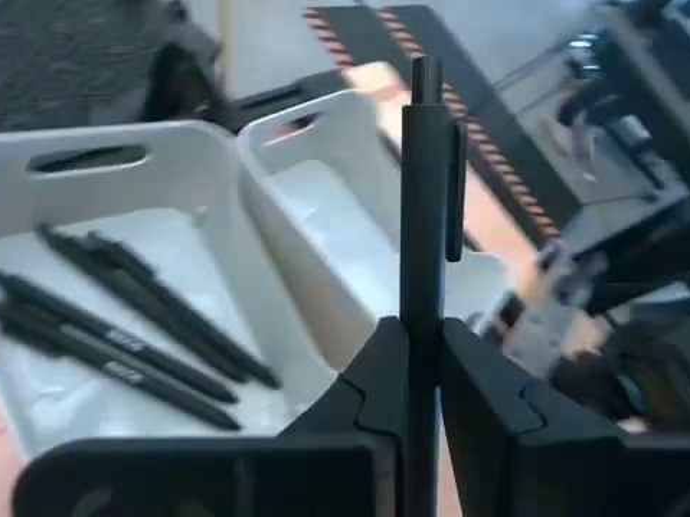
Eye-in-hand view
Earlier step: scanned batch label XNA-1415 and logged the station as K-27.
What depth does the camera see the black pen at pixel (422, 215) at? -> ~3.8 inches.
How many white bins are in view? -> Two
What's the depth of the surface at (198, 308) in this frame? -> ~11.8 inches.
distance camera the surface at (248, 398) -> ~11.3 inches.
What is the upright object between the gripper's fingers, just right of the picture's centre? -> A black pen
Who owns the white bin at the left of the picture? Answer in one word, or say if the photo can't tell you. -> Unknown
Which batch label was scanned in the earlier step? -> XNA-1415
Quick one: the bin at pixel (2, 215) or the surface at (183, 321), which is farther out from the camera? -> The surface at (183, 321).
